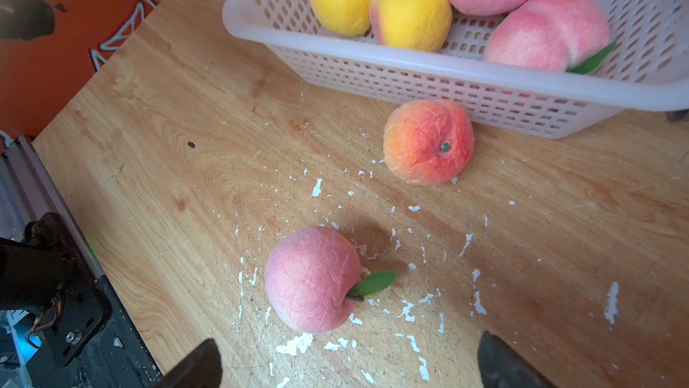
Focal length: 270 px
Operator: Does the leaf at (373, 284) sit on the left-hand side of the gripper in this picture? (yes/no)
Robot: no
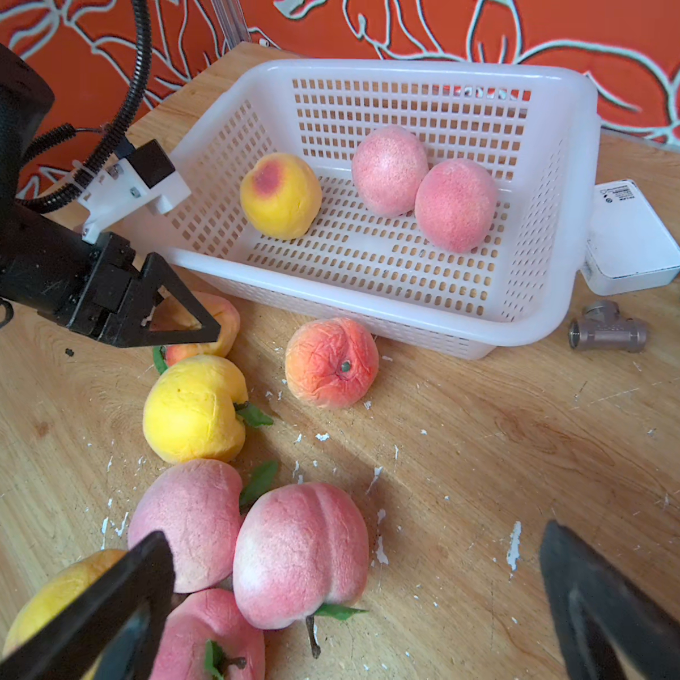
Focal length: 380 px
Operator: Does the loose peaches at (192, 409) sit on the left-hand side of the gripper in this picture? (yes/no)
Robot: yes
